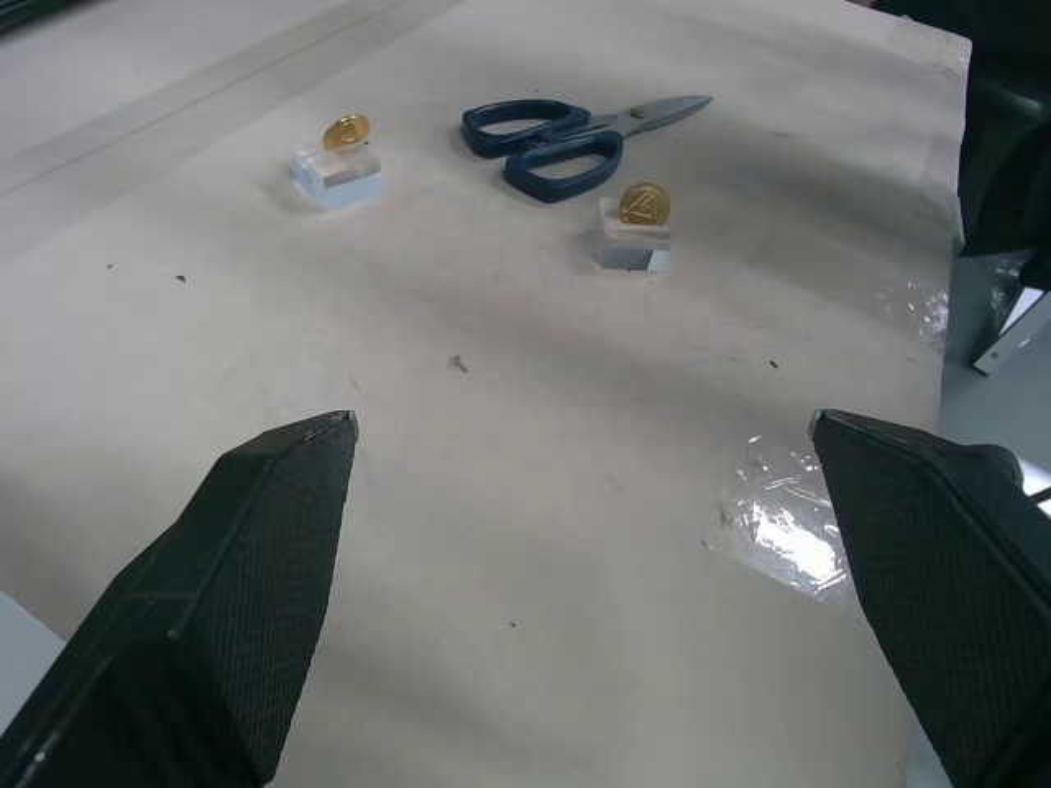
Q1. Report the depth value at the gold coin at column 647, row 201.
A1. I'd say 29.2 cm.

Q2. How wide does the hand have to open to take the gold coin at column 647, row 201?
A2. Roughly 2.3 cm.

